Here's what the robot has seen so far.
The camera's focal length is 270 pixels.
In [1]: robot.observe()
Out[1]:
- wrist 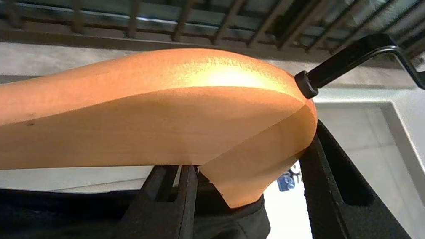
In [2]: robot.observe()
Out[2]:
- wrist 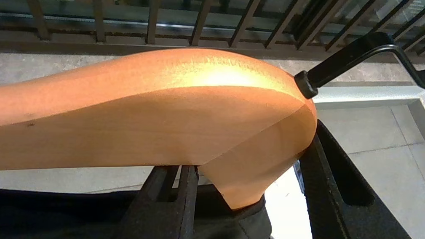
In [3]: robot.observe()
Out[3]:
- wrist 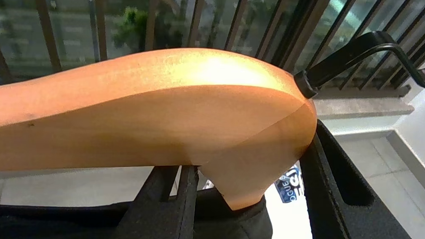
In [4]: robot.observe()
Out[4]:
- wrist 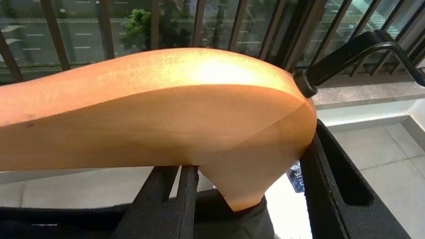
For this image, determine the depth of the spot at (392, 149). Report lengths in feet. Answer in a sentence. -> The z-distance from the camera to the spot at (392, 149) is 4.9 feet.
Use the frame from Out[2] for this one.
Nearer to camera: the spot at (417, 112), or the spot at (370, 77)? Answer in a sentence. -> Checking the spot at (417, 112) against the spot at (370, 77), the one with less depth is the spot at (370, 77).
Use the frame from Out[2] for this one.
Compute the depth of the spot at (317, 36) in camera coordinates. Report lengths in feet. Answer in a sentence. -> The spot at (317, 36) lies at roughly 3.1 feet from the camera.
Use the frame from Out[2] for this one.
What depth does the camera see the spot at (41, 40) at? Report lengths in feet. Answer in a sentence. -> The camera is separated from the spot at (41, 40) by 2.3 feet.
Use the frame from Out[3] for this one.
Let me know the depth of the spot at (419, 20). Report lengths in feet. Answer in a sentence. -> The range from the camera to the spot at (419, 20) is 3.6 feet.
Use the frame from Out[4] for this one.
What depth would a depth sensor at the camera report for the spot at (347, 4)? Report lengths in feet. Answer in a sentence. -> Measured from the camera, the spot at (347, 4) is 3.1 feet away.
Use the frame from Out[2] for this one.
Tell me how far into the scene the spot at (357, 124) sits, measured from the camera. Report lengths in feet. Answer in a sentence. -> The distance between the lens and the spot at (357, 124) is 4.5 feet.
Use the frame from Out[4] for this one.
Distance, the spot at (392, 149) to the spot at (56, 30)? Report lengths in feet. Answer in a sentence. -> Between the spot at (392, 149) and the spot at (56, 30), the distance is 5.4 feet.
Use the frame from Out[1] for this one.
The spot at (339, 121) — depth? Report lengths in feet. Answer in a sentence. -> The spot at (339, 121) sits 4.8 feet from the camera.
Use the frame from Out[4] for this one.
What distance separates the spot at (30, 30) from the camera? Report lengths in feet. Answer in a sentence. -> The range from the camera to the spot at (30, 30) is 2.4 feet.
